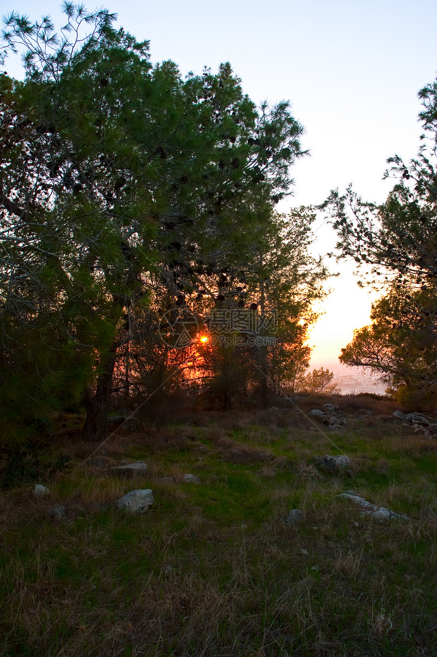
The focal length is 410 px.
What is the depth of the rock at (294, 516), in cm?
417.6
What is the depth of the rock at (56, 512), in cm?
410.2
